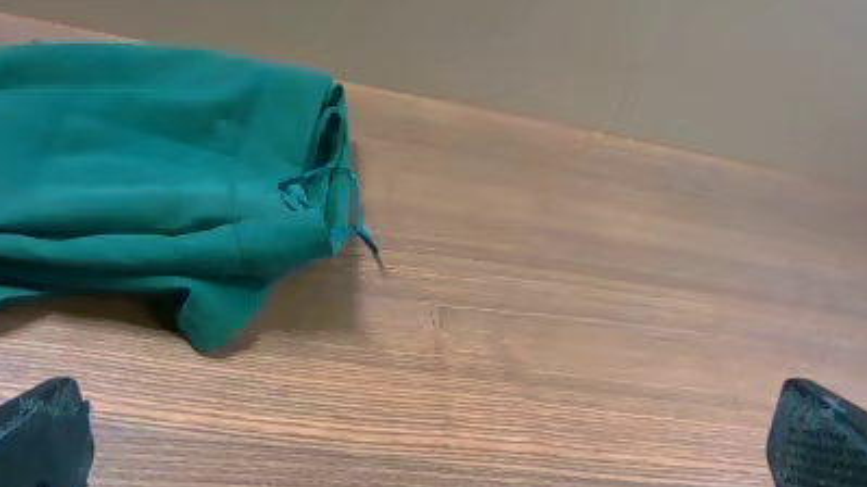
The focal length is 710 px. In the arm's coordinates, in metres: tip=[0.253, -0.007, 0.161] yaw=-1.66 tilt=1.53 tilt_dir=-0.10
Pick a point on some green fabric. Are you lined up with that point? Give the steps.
Green fabric: pixel (74, 166)
Spot straight below the gripper: below the picture
Error right in the picture: about -0.157 m
Error up in the picture: about 0.250 m
Picture right, in the arm's axes = (cos(yaw), sin(yaw)) = (cos(-1.66), sin(-1.66)) = (-0.089, -0.996)
Picture up, in the arm's axes = (-sin(yaw), cos(yaw)) = (0.996, -0.089)
Move = error right * picture right + error up * picture up = -0.157 * (-0.089, -0.996) + 0.250 * (0.996, -0.089) = (0.263, 0.134) m
New position = tip + move = (0.253, -0.007) + (0.263, 0.134) = (0.516, 0.127) m
Distance to move = sqrt(0.263^2 + 0.134^2) = 0.295 m
Lined up (within 0.02 m)? 0.295 >= 0.02, so no
